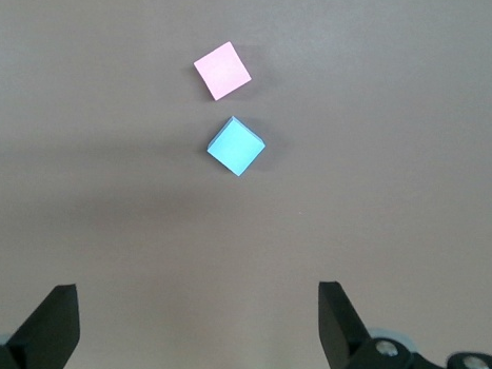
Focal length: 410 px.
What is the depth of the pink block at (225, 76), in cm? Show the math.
Physical size ≈ 6.0 cm
Edge pixels: (211, 52), (233, 90)
Size in the image = √((233 - 211)² + (90 - 52)²) = 44 px
Distance = focal length · physical size / size in the image = 410 · 6.0 / 44 = 55.9 cm
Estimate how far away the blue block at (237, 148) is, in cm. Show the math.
Physical size ≈ 6.1 cm
Edge pixels: (219, 133), (252, 160)
Size in the image = √((252 - 219)² + (160 - 133)²) = 43 px
Distance = focal length · physical size / size in the image = 410 · 6.1 / 43 = 58.2 cm
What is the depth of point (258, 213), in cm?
66.4
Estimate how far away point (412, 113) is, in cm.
63.2
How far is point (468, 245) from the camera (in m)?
0.663
